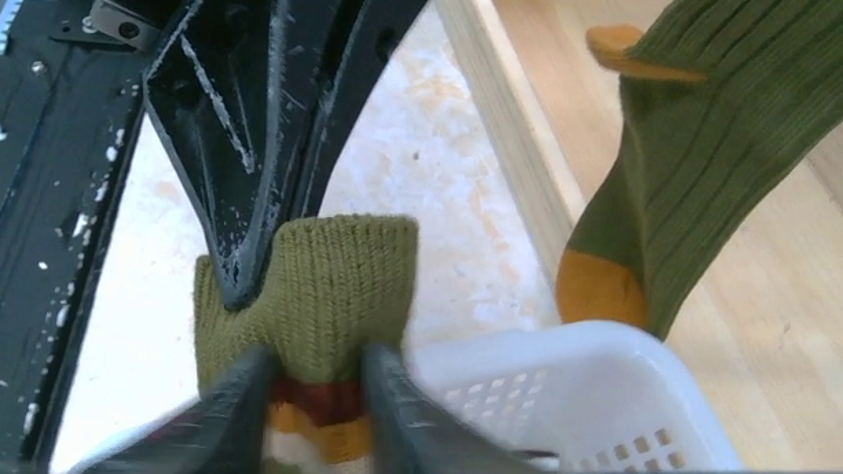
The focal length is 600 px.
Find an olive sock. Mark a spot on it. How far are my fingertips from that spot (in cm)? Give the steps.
Where the fingertips would meet: pixel (318, 363), depth ≈ 14.9 cm
Olive sock: pixel (785, 36), depth ≈ 18.6 cm
Ahead = object depth - fingertip depth = 18.6 - 14.9 = 3.7 cm
Right of the fingertips ≈ 14.7 cm
Down from the fingertips ≈ -9.8 cm
Straight-line distance = sqrt(ahead^2 + right^2 + down^2) = sqrt(3.7^2 + 14.7^2 + (-9.8)^2) = 18.1 cm
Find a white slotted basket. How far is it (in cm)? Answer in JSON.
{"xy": [575, 390], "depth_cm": 27.2}
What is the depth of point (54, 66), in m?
0.450
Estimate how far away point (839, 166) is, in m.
0.401
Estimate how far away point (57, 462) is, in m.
0.327
